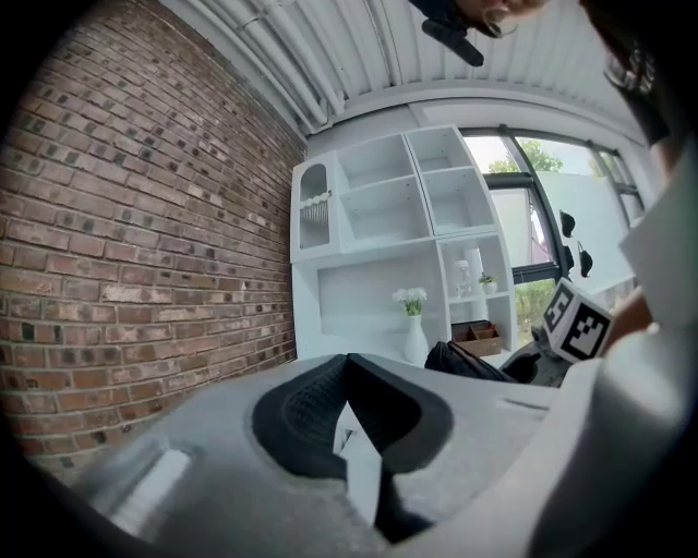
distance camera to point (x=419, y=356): 0.616 meters.
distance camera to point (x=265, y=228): 0.839 meters.
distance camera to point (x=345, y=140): 1.226 meters.
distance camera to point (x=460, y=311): 0.809 meters.
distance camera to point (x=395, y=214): 0.910 meters.
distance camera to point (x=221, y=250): 0.587 meters.
